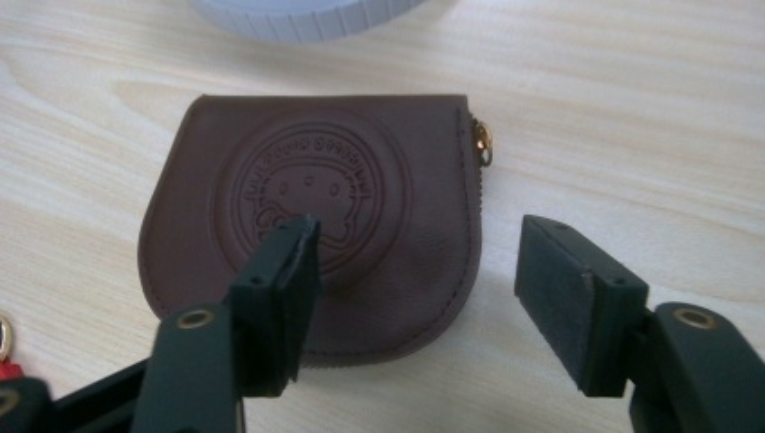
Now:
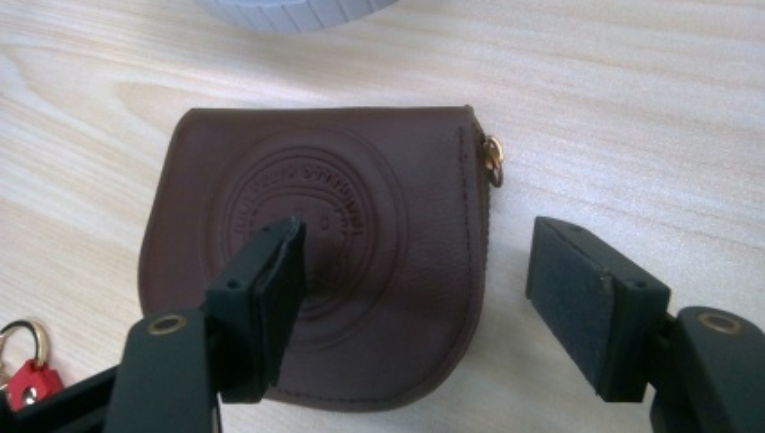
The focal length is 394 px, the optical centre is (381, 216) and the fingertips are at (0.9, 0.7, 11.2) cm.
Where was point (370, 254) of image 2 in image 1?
[376, 218]
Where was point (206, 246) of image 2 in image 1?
[211, 212]
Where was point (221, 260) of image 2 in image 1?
[230, 227]
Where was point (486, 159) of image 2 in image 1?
[477, 140]
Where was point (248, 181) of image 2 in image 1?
[260, 153]
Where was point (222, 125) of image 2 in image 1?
[231, 105]
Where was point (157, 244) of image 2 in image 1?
[161, 218]
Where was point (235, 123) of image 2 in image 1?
[243, 103]
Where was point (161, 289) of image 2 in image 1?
[164, 266]
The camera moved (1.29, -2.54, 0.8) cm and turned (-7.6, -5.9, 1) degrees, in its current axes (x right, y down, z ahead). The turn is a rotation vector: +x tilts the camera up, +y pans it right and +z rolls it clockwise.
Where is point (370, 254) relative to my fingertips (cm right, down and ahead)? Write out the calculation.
Same point in image 1: (376, 218)
Lens distortion: small
Without the rotation = (376, 218) rotated by (7.6, 5.9, -1) degrees = (416, 165)
Parallax in y = 165 - 254 = -89 px
Pixels from centre = 165 - 216 = -51 px
Depth = (focal length × move down - pixels from centre × move ahead) / parallax = (394 × (-2.54) - (-51) × 0.8) / (-89) = (-1000.76 - (-40.8)) / (-89) = -959.96 / (-89) = 10.8 cm
Right of the camera = (x - centre x) × depth / focal length = (370 - 381) × 10.8 / 394 = -0.3 cm
Down from the camera = (y - centre y) × depth / focal length = (254 - 216) × 10.8 / 394 = 1.0 cm
Offset = (right, down, depth) - fingertips = (-0.3, 1.0, 10.8) - (0.9, 0.7, 11.2) = (-1.2, 0.3, -0.4) cm
Between the fingers? yes
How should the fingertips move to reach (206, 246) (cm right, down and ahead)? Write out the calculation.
Same point in image 1: (211, 212)
Lens distortion: small
Without the rotation = (211, 212) rotated by (7.6, 5.9, -1) degrees = (255, 163)
Parallax in y = 163 - 246 = -83 px
Pixels from centre = 163 - 216 = -53 px
Depth = (focal length × move down - pixels from centre × move ahead) / parallax = (394 × (-2.54) - (-53) × 0.8) / (-83) = (-1000.76 - (-42.4)) / (-83) = -958.36 / (-83) = 11.5 cm
Right of the camera = (x - centre x) × depth / focal length = (206 - 381) × 11.5 / 394 = -5.1 cm
Down from the camera = (y - centre y) × depth / focal length = (246 - 216) × 11.5 / 394 = 0.9 cm
Offset = (right, down, depth) - fingertips = (-5.1, 0.9, 11.5) - (0.9, 0.7, 11.2) = (-6.0, 0.2, 0.3) cm
Between the fingers? no
